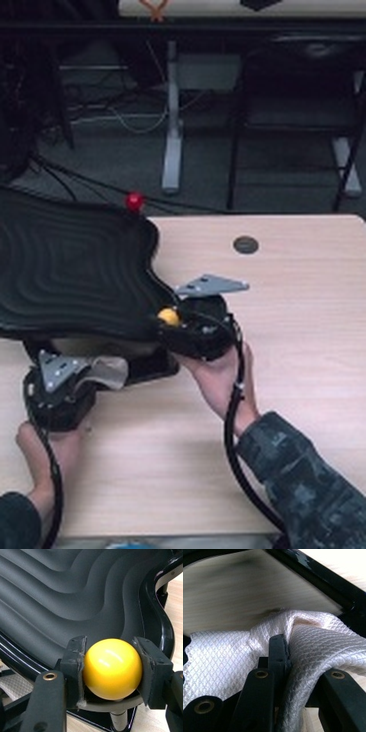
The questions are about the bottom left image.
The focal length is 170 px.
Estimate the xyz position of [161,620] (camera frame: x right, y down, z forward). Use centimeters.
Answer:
(5.6, -1.6, 13.2)

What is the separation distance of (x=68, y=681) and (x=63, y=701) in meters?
0.018

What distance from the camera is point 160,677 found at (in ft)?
0.239

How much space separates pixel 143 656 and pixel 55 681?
4.5 cm

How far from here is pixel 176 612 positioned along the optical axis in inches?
11.50

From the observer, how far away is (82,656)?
0.083 m

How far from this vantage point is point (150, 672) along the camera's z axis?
0.247 ft

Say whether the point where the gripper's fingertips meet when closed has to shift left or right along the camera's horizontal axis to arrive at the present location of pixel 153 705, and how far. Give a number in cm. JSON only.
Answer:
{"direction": "right", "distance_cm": 1.8}

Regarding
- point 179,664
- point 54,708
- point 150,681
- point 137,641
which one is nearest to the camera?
point 54,708

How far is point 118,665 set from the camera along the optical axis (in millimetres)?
81

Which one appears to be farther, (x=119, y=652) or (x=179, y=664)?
(x=179, y=664)

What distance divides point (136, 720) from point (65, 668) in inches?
6.11

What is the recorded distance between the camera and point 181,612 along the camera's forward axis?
290 millimetres

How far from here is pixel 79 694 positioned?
79 millimetres

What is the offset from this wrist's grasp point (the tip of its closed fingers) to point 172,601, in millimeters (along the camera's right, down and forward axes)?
(144, -81, 199)

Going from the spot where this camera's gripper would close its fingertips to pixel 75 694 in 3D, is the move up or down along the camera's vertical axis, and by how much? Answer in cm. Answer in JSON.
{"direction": "down", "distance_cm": 1.9}

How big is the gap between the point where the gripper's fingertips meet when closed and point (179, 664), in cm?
16.2

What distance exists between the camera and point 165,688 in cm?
7.3

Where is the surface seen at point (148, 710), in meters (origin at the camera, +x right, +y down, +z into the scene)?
(0.068, 0.083, 0.195)

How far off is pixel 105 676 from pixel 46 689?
2.9cm

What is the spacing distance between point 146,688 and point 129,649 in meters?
0.021

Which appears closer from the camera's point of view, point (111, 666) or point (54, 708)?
point (54, 708)

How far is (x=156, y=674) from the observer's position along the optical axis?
0.238 feet

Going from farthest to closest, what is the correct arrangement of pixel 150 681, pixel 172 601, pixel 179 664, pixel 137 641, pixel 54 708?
pixel 172 601, pixel 179 664, pixel 137 641, pixel 150 681, pixel 54 708

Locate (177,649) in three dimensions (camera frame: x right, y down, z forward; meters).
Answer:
(0.129, 0.013, 0.243)

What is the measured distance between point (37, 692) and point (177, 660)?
0.726 ft

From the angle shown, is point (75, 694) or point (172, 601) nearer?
point (75, 694)
